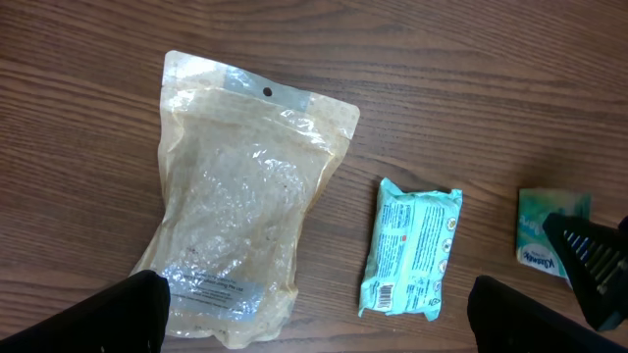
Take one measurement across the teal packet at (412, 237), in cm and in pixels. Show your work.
Physical size ≈ 11.6 cm
Edges: (398, 313), (421, 192)
Size in pixels = sqrt((421 - 398)^2 + (313 - 192)^2) = 123 px
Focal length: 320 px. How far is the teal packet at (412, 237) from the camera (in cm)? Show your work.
Distance = focal length * physical size / size in pixels = 320 * 11.6 / 123 = 30.2 cm
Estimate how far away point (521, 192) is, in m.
0.312
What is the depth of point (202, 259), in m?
0.246
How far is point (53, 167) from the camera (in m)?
0.261
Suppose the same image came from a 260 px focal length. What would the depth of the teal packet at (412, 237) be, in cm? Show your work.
Distance = focal length * physical size / size in pixels = 260 * 11.6 / 123 = 24.5 cm
